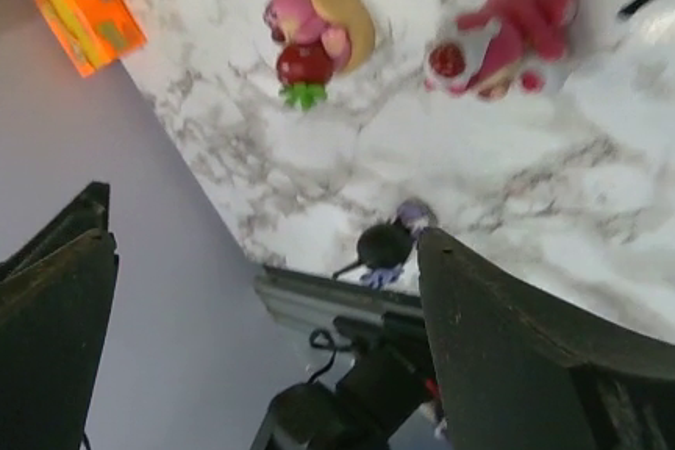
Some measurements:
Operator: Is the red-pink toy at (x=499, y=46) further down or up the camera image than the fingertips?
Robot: Up
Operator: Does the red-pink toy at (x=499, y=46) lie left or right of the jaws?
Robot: Right
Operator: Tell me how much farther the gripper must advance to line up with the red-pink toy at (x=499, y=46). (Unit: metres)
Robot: 0.095 meters
